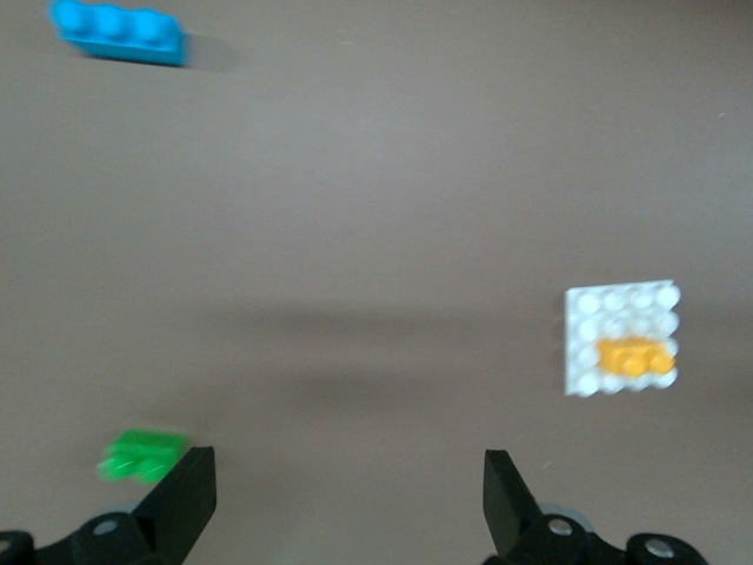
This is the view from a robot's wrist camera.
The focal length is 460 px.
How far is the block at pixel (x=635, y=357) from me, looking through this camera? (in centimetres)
51 centimetres.
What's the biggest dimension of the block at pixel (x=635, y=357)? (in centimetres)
8 centimetres.
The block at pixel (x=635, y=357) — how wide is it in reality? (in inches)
2 inches.
